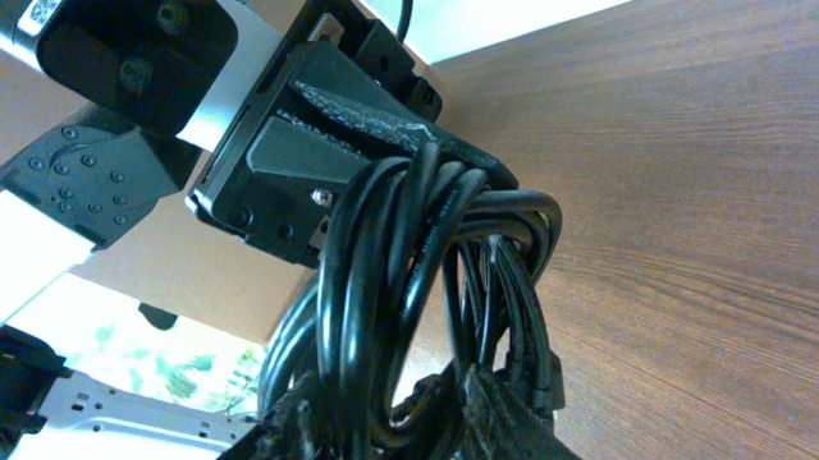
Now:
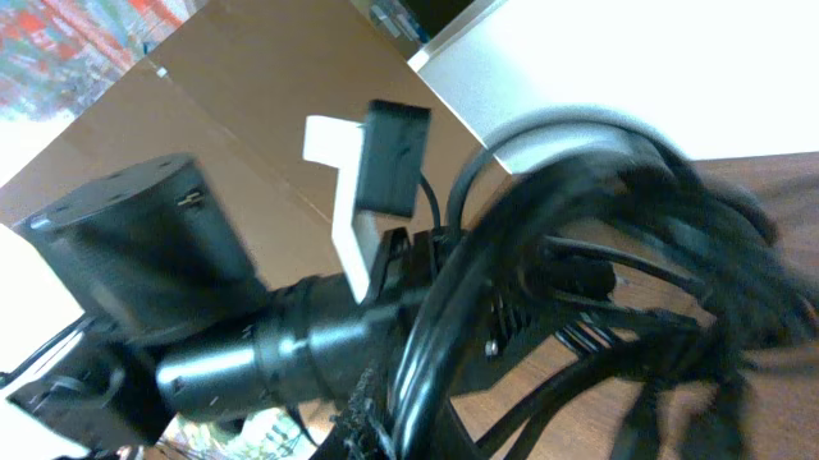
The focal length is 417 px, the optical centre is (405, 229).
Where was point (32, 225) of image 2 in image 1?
moved
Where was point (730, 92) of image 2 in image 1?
out of view
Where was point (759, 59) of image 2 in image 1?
out of view
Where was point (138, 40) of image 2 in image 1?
out of view
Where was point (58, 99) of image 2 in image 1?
out of view
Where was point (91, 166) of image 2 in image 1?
out of view
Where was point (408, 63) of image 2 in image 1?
out of view
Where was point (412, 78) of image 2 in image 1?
out of view
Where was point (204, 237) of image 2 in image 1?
moved
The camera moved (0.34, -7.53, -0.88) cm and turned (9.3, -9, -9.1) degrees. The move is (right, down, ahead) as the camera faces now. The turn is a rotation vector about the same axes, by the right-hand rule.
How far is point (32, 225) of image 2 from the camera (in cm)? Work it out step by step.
Match in image 1: it moved, so can't triangulate
Depth ≈ 15.7 cm
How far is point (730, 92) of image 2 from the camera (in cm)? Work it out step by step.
Match in image 1: out of view, so can't triangulate
Depth ≈ 51.9 cm
